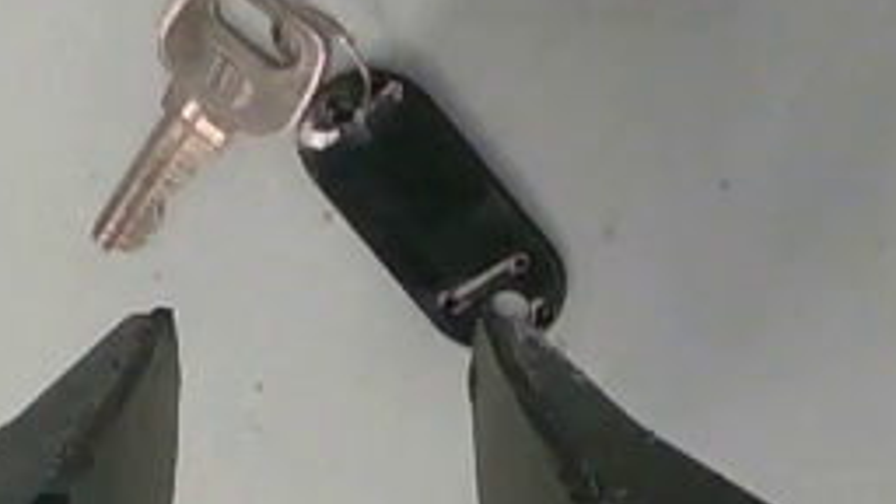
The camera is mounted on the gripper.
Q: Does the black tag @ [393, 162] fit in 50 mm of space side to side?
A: yes
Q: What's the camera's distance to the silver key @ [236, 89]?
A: roughly 202 mm
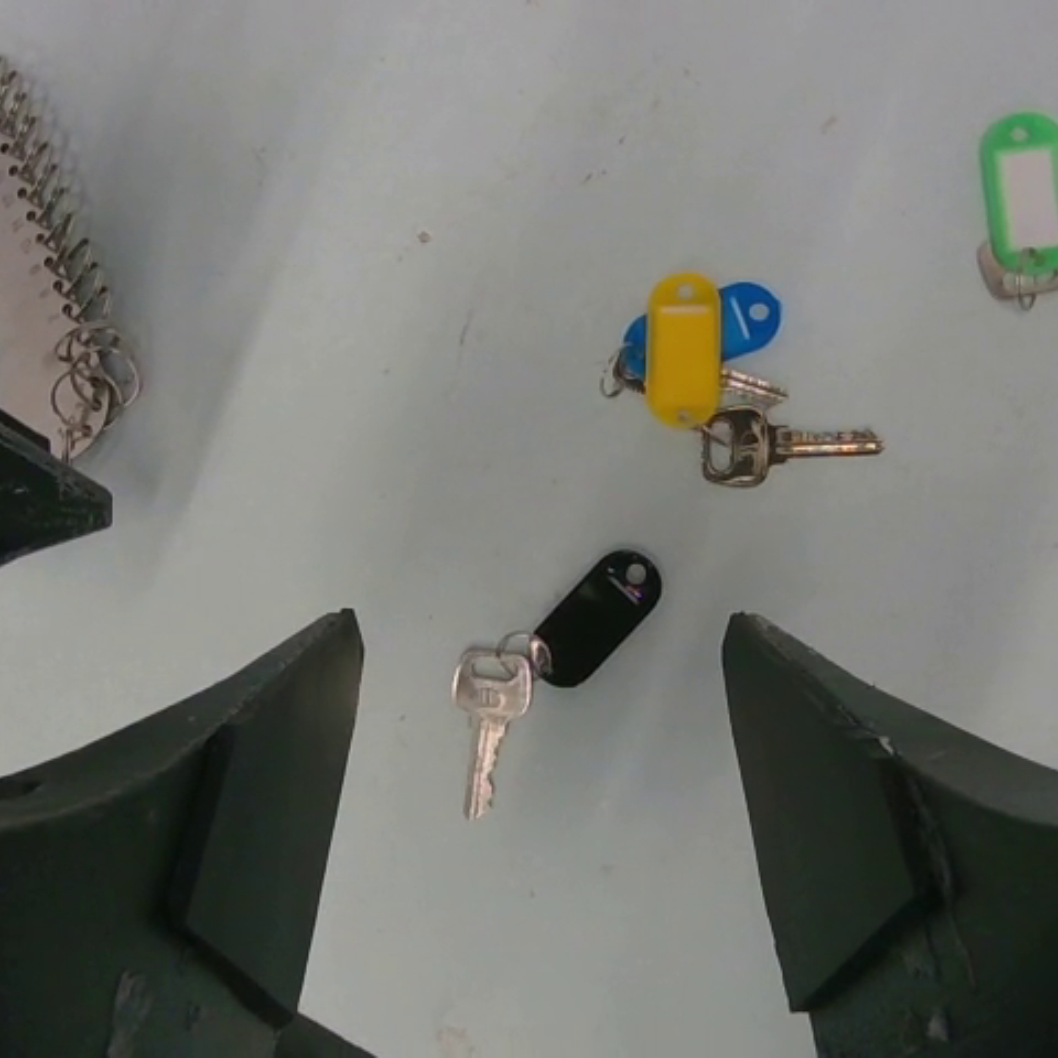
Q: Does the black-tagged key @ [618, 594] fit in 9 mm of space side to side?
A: no
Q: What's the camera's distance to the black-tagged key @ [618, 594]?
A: roughly 261 mm
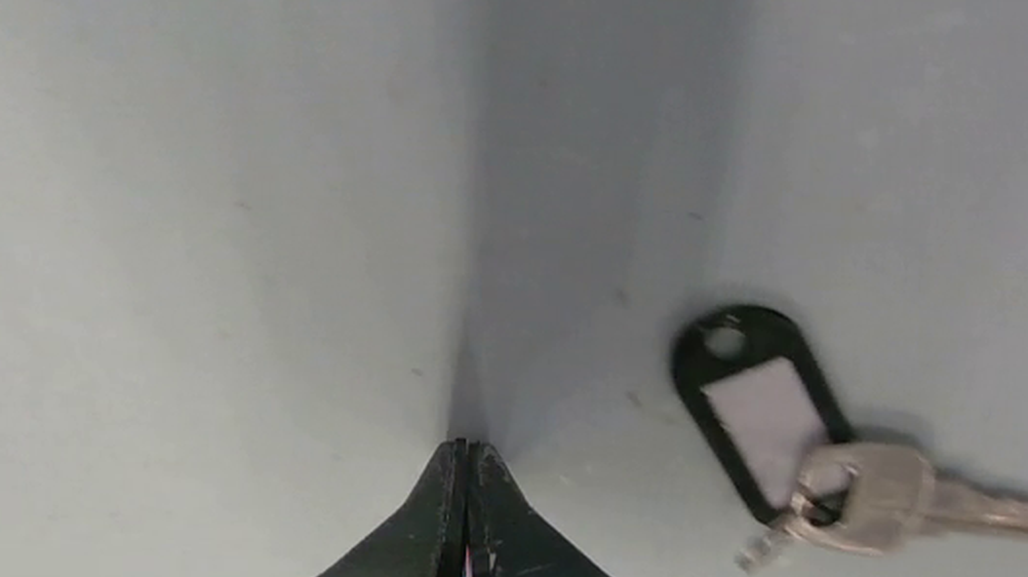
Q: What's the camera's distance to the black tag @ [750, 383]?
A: roughly 123 mm
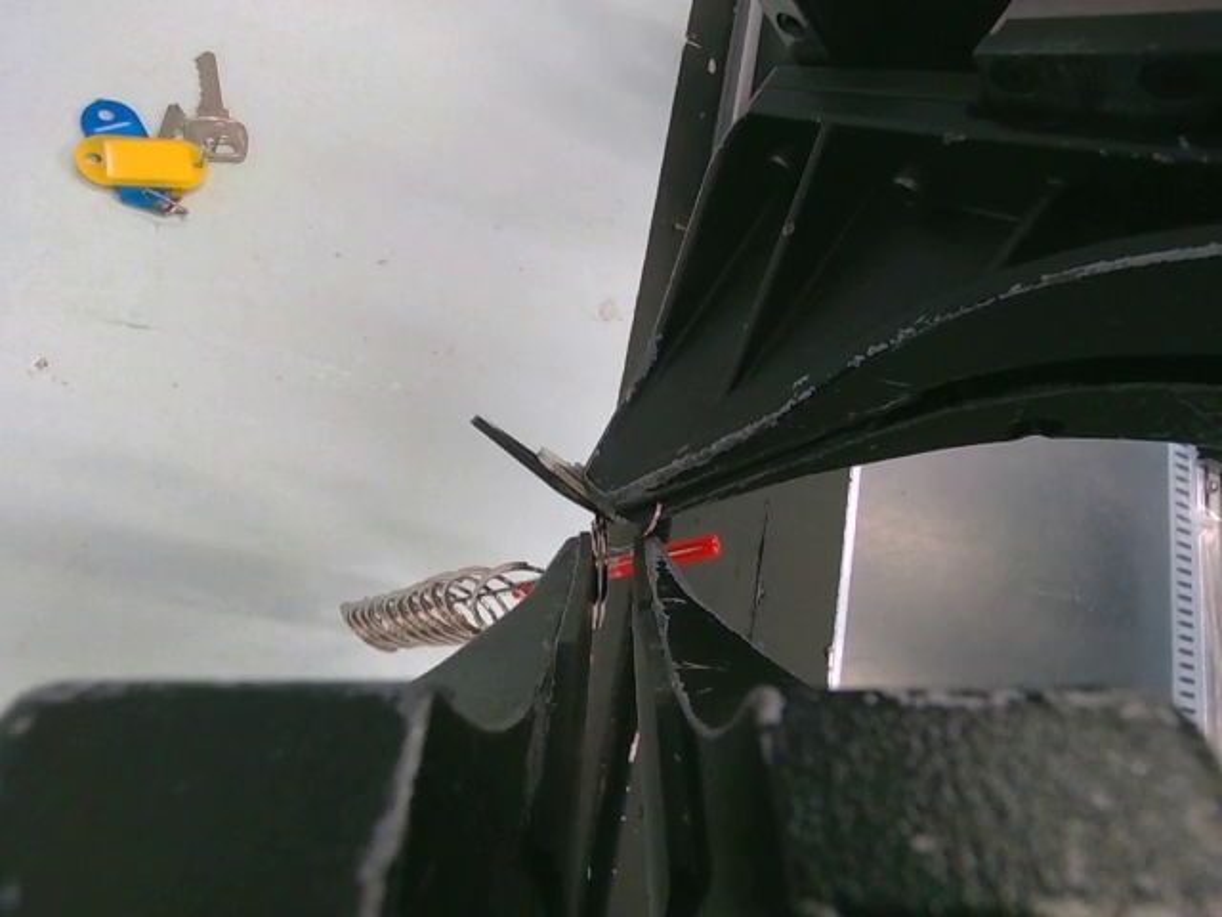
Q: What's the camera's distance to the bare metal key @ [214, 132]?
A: roughly 335 mm
